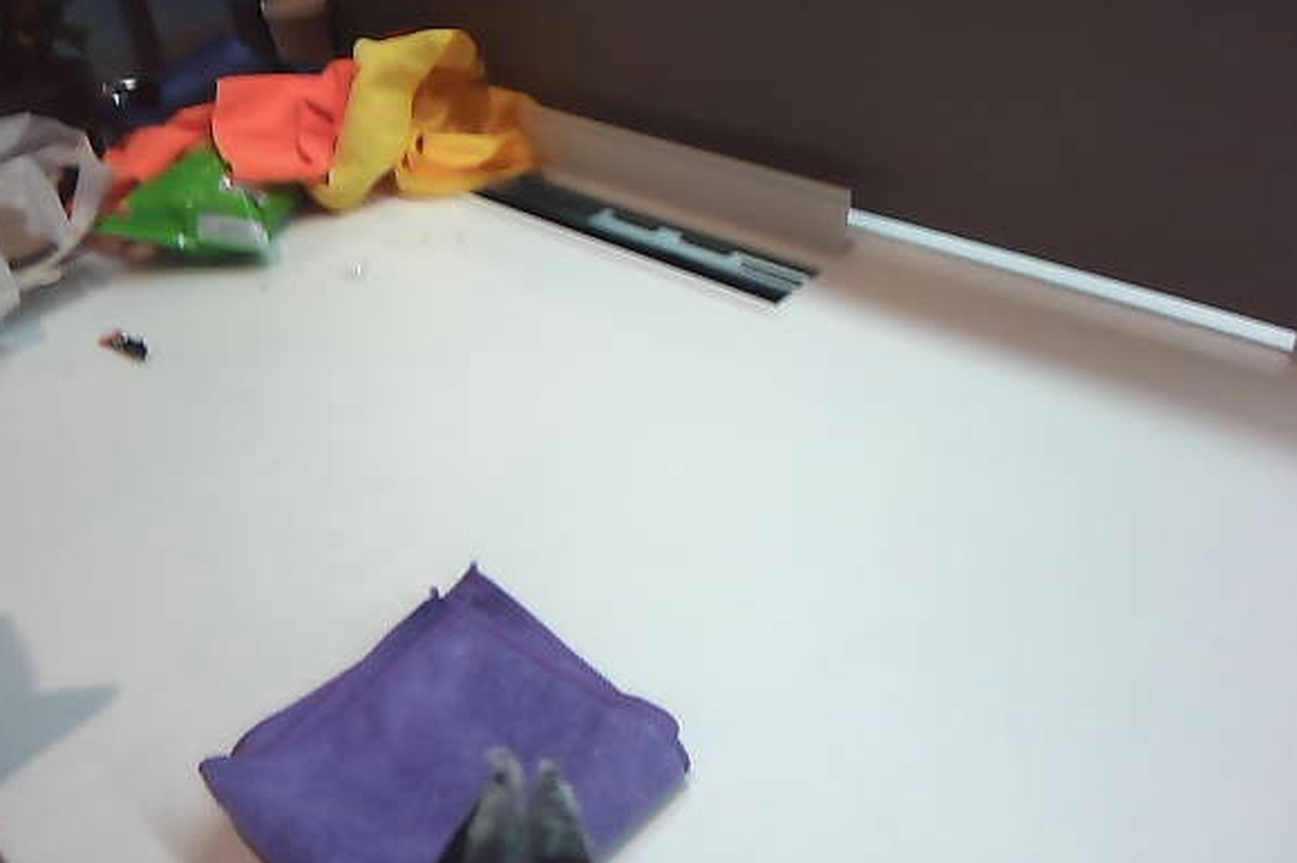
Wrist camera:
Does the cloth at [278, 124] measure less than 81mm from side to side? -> nope
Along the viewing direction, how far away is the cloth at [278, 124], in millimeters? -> 912mm
